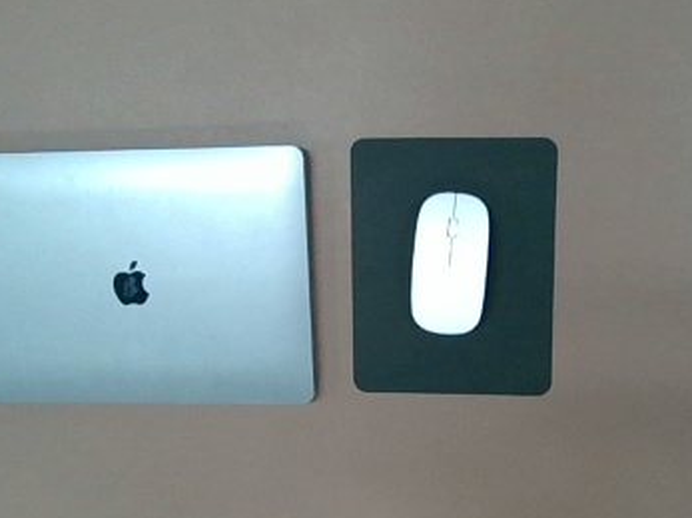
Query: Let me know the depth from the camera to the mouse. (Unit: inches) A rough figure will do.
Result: 24
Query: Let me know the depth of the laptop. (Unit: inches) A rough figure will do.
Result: 25
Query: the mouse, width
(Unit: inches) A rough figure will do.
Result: 2
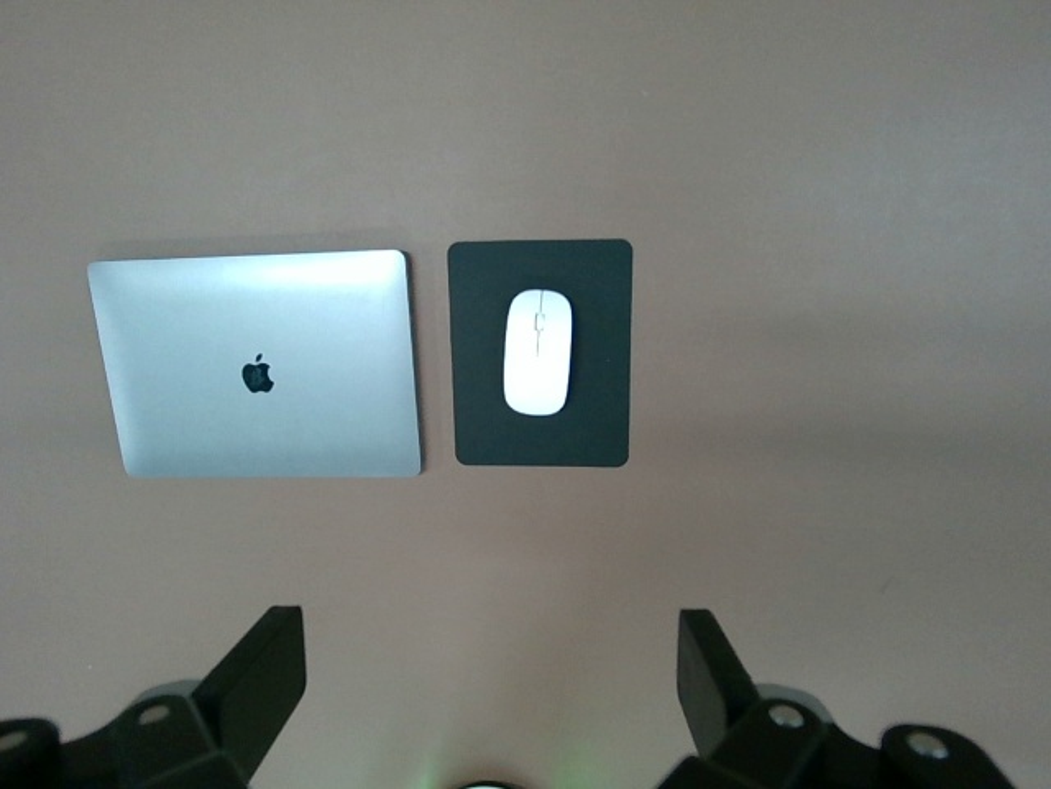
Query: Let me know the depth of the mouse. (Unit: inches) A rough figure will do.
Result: 22
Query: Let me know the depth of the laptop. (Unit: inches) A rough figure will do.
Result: 24
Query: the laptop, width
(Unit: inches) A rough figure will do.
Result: 8
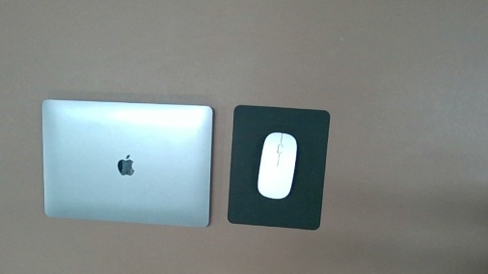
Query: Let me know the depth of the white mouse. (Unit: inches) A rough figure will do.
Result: 25
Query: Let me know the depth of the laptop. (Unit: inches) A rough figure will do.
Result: 26
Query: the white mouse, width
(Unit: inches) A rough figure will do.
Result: 2
